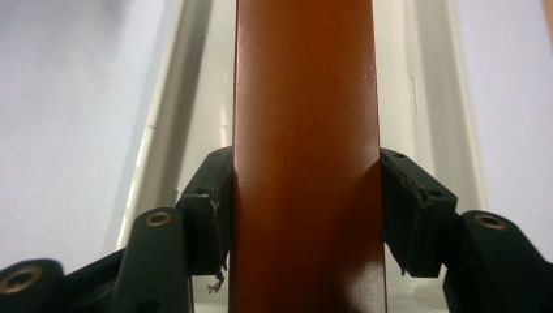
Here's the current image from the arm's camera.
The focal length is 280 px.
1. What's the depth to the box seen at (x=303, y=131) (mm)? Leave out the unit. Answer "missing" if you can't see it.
81
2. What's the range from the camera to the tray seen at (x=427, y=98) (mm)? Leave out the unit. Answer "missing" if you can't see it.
227
